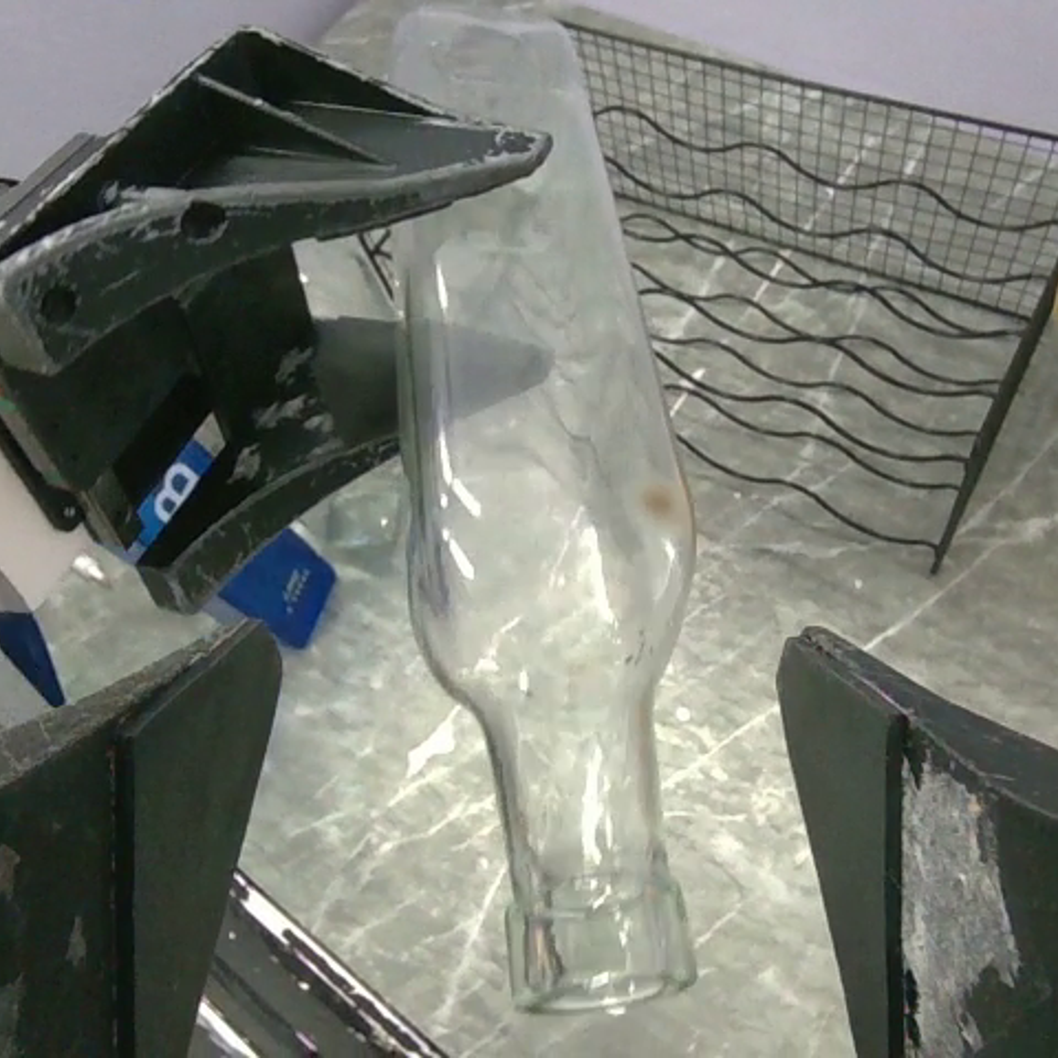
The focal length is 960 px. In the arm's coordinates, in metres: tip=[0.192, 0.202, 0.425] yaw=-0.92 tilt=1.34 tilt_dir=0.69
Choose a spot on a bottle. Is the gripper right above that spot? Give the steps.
Bottle: at (549, 552)
Going straight down, the gripper lands at: (563, 702)
Gap right in the picture ≈ -0.003 m
Gap up in the picture ≈ 0.030 m
Picture right, in the arm's axes = (cos(yaw), sin(yaw)) = (cos(-0.92), sin(-0.92)) = (0.606, -0.796)
Picture up, in the arm's axes = (-sin(yaw), cos(yaw)) = (0.796, 0.606)
Move = gap right · picture right + gap up · picture up = -0.003 · (0.606, -0.796) + 0.030 · (0.796, 0.606) = (0.022, 0.021) m
Goal = tip + move = (0.192, 0.202) + (0.022, 0.021) = (0.214, 0.223) m
Distance to move = √(0.022² + 0.021²) = 0.030 m
Lined up (within 0.02 m)? 0.030 ≥ 0.02, so no
